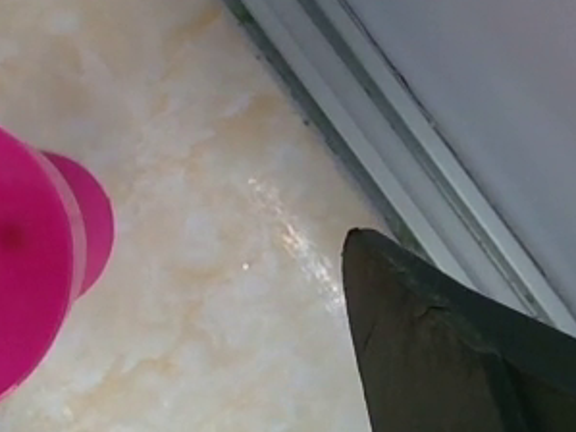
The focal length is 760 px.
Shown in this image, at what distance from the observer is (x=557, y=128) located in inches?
11.01

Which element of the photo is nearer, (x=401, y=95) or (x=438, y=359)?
(x=438, y=359)

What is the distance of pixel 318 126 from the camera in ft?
1.20

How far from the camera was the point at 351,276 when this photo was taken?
5.79 inches

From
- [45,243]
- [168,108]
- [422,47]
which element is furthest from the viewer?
[168,108]

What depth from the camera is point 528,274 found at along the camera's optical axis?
37.9 cm

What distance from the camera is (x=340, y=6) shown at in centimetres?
36.5

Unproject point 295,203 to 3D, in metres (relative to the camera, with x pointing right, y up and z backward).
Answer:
(0.003, 0.006, -0.367)

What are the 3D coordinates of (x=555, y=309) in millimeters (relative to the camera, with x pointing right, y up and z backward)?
(124, -43, -382)

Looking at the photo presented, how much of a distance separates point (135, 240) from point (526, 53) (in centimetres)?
19.1

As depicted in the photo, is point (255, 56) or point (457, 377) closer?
point (457, 377)

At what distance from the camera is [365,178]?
36.9 cm

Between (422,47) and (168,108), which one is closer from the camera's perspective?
(422,47)

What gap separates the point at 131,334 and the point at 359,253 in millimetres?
238

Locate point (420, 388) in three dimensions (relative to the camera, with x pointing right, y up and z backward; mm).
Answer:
(18, -23, -109)

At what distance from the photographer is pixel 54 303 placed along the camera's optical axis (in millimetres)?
191

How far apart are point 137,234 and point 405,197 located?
12.8cm

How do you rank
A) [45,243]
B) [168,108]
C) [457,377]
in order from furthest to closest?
[168,108]
[45,243]
[457,377]

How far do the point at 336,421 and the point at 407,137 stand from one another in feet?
0.45

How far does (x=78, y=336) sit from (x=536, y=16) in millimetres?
240

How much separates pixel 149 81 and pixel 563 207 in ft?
0.62

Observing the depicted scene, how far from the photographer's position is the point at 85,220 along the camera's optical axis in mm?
318

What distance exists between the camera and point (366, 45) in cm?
36.8
